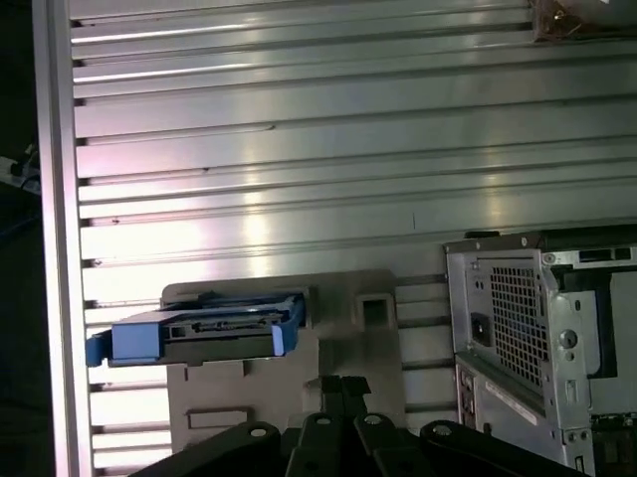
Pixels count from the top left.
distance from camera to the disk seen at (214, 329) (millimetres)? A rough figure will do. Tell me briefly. The depth is 221mm.
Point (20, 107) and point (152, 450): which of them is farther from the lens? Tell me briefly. Point (20, 107) is deeper.
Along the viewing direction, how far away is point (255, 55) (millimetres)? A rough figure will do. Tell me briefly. Depth: 387mm.
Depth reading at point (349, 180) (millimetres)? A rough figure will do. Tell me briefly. Somewhere near 380mm.
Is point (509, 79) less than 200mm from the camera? no
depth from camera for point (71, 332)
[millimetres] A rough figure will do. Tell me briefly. The camera is 380mm from point (71, 332).
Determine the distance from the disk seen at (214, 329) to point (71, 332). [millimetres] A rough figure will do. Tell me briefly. Around 244mm.
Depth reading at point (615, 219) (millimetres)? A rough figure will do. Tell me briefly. Roughly 373mm.
